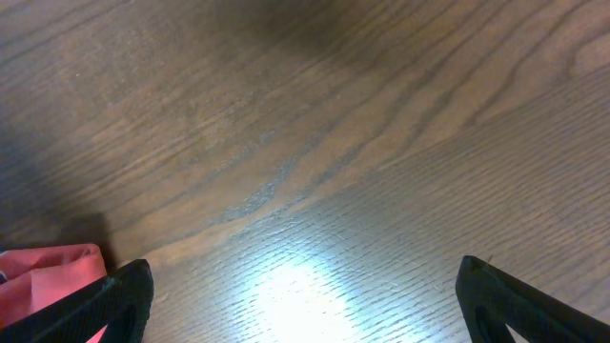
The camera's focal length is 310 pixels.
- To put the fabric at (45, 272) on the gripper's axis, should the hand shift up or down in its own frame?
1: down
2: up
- 1
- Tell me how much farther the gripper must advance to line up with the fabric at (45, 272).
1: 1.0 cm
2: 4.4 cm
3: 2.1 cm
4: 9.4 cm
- 4
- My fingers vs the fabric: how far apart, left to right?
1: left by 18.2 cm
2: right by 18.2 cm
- 1
